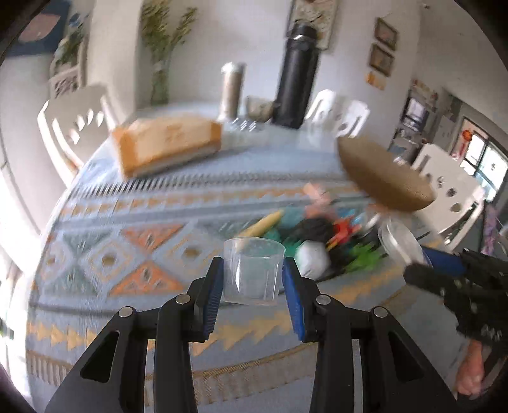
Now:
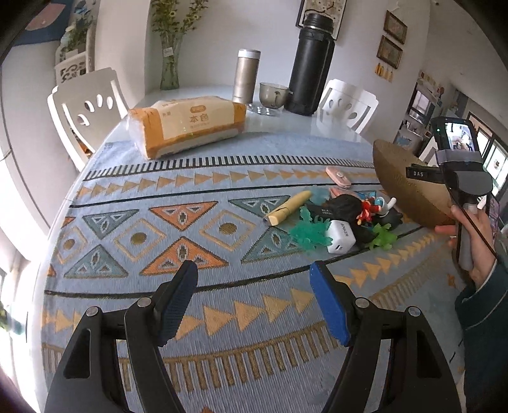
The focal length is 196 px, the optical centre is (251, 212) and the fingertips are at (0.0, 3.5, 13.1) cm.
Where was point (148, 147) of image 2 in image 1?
[125, 168]
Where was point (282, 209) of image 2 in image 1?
[250, 231]
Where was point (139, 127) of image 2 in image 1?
[117, 147]
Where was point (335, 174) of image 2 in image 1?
[317, 190]
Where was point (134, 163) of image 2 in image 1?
[113, 183]
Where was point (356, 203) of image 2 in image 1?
[329, 223]
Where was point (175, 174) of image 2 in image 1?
[149, 194]
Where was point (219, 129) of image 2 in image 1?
[195, 148]
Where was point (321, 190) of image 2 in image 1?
[296, 209]
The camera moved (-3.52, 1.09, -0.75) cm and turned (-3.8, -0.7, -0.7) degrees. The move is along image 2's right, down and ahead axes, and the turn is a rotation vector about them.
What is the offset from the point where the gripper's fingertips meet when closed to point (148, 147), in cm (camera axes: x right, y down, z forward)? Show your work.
Same point in image 1: (125, 168)
Lens distortion: too large to triangulate
Depth by eye ≈ 24.8 cm
Right of the camera ≈ -15.2 cm
Down from the camera ≈ -9.5 cm
From the fingertips = (right, down, depth) - fingertips = (-15.2, -9.5, 24.8) - (0.0, 3.5, 13.1) = (-15.2, -13.0, 11.7) cm
Between the fingers? no
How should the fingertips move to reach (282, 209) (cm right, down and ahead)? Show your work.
Same point in image 1: (250, 231)
Lens distortion: small
Corrected for the turn = (250, 231) rotated by (3.8, 0.7, 0.7) degrees = (252, 218)
Parallax in x = 252 - 282 = -30 px
Pixels from centre = 252 - 251 = 1 px
Depth = (focal length · move right - pixels from centre · move ahead) / parallax = (196 · (-3.52) - 1 · (-0.75)) / (-30) = (-689.92 - (-0.75)) / (-30) = -689.17 / (-30) = 23.0 cm
Right of the camera = (x - centre x) · depth / focal length = (282 - 251) · 23.0 / 196 = 3.6 cm
Down from the camera = (y - centre y) · depth / focal length = (209 - 212) · 23.0 / 196 = -0.4 cm
From the fingertips = (right, down, depth) - fingertips = (3.6, -0.4, 23.0) - (0.0, 3.5, 13.1) = (3.6, -3.9, 9.9) cm
Between the fingers? no
